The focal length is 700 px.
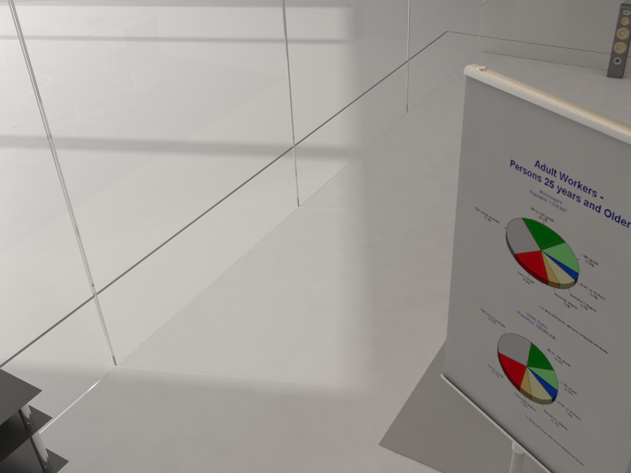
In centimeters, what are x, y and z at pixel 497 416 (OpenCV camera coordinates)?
(55, 55, 211)

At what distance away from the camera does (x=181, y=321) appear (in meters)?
4.18

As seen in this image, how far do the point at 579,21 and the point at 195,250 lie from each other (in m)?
4.96

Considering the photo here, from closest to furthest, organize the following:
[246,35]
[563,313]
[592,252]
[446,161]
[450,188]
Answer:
1. [592,252]
2. [563,313]
3. [246,35]
4. [450,188]
5. [446,161]

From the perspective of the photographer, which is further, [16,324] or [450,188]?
[450,188]

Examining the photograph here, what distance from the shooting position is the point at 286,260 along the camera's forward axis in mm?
4645

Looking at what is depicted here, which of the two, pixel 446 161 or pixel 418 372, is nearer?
pixel 418 372

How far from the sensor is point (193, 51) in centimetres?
377

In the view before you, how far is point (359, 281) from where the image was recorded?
4.42 m

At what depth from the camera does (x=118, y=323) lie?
382 centimetres

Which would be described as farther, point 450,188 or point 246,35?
point 450,188

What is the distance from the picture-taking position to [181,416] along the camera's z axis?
3571 millimetres

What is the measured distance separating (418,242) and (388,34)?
6.49 feet

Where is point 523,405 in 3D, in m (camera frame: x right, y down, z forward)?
(0.59, 0.48, 1.98)

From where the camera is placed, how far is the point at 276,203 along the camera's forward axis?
4.91 m

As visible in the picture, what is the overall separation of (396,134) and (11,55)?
3819 mm

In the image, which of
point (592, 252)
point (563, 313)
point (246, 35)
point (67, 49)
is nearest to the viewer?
point (592, 252)

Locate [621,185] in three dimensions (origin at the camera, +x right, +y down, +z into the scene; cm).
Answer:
(63, -11, 143)

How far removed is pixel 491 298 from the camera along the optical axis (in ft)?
6.34

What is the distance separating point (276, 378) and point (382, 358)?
0.59m

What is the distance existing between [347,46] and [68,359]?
301 cm

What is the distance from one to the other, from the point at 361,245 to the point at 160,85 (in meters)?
1.79

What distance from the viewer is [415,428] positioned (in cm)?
342
